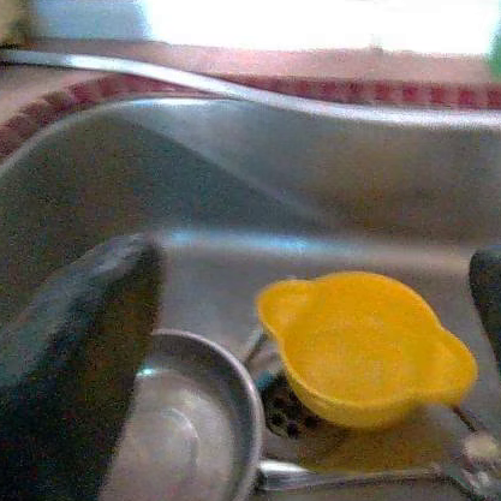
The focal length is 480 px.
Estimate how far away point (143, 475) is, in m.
0.290
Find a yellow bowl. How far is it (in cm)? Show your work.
Position in the image: (368, 353)
Edge pixels: (284, 369), (438, 320)
Size in the image = √((438 − 284)² + (369 − 320)²) = 162 px
Real size ≈ 10.1 cm
Depth = focal length × real size / size in the image = 480 × 10.1 / 162 = 29.9 cm
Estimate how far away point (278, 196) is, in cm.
38.6
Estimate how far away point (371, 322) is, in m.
0.309
